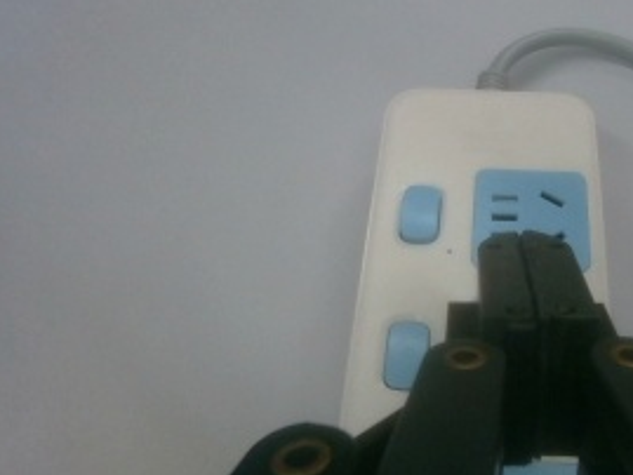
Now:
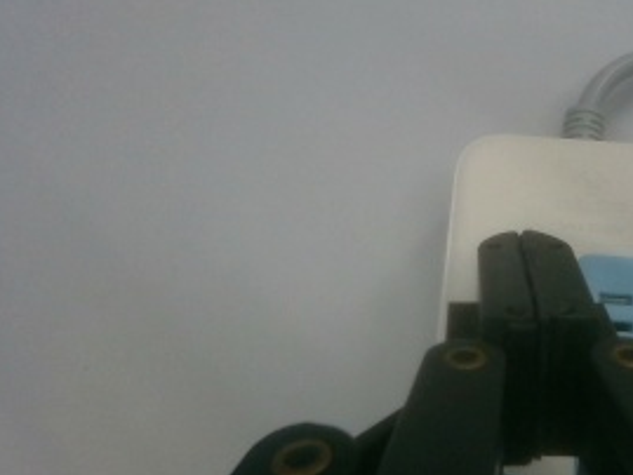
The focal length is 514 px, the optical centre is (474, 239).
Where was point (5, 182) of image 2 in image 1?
[22, 148]
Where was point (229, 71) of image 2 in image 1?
[209, 59]
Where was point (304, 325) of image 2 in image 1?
[271, 248]
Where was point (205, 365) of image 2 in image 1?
[190, 280]
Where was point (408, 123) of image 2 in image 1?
[356, 94]
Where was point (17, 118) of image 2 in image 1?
[31, 99]
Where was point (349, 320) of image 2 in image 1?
[307, 243]
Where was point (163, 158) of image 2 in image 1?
[154, 127]
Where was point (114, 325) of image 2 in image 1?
[114, 253]
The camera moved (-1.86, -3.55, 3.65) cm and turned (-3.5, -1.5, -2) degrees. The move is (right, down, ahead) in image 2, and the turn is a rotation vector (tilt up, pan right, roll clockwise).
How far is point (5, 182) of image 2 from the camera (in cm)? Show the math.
Match in image 1: (22, 148)
Lens distortion: small
With the camera's turn undone = (22, 148) rotated by (3.5, 1.5, 2) degrees = (43, 102)
Shift in y = 102 − 182 = -80 px
Pixels from centre = 102 − 239 = -137 px
Depth = (focal length × move down − pixels from centre × move ahead) ÷ shift = (514 × (-3.55) − (-137) × 3.65) ÷ (-80) = (-1824.7 − (-500.05)) ÷ (-80) = -1324.65 ÷ (-80) = 16.6 cm
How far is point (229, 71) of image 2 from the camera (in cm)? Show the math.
Match in image 1: (209, 59)
Lens distortion: small
With the camera's turn undone = (209, 59) rotated by (3.5, 1.5, 2) degrees = (227, 16)
Shift in y = 16 − 71 = -55 px
Pixels from centre = 16 − 239 = -223 px
Depth = (focal length × move down − pixels from centre × move ahead) ÷ shift = (514 × (-3.55) − (-223) × 3.65) ÷ (-55) = (-1824.7 − (-813.95)) ÷ (-55) = -1010.75 ÷ (-55) = 18.4 cm
